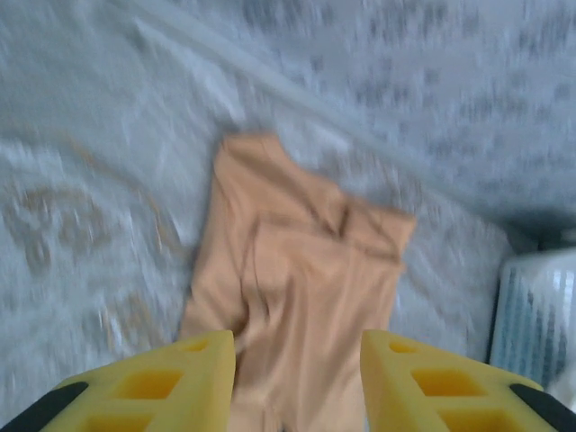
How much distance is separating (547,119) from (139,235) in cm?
30.8

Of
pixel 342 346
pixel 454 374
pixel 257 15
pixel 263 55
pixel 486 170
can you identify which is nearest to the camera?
pixel 454 374

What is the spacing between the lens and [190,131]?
0.765 ft

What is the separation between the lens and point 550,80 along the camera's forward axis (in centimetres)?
22.9

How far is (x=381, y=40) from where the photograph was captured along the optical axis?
0.760 feet

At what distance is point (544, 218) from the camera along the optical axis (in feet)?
1.613

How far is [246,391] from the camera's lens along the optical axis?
0.253m

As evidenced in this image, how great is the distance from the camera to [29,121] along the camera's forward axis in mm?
182

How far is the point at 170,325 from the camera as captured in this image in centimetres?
22.8

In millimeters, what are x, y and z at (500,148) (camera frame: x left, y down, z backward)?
(-198, -64, -332)

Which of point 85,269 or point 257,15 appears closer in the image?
point 85,269

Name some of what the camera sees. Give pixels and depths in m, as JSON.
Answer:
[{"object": "t-shirt", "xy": [301, 271], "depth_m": 0.280}]

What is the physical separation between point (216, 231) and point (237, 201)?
25mm

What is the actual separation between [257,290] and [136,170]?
0.381 ft

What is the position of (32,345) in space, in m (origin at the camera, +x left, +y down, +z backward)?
(0.137, 0.068, -0.185)

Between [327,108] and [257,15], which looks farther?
[327,108]

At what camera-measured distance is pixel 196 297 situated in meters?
0.235

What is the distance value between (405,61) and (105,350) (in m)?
0.269
